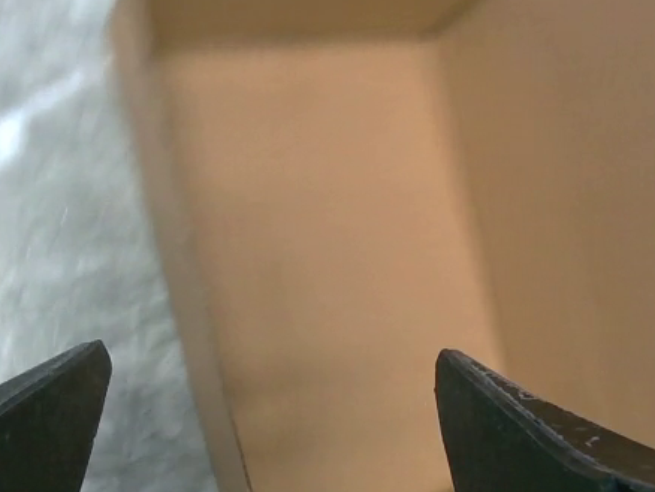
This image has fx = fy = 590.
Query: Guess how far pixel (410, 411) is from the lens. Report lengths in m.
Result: 0.307 m
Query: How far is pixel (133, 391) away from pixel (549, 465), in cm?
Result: 19.8 cm
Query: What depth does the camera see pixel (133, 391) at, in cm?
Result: 24.1 cm
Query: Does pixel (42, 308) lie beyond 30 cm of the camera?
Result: no
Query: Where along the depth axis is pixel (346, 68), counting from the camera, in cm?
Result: 32.1 cm
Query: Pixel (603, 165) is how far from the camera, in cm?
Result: 25.7 cm
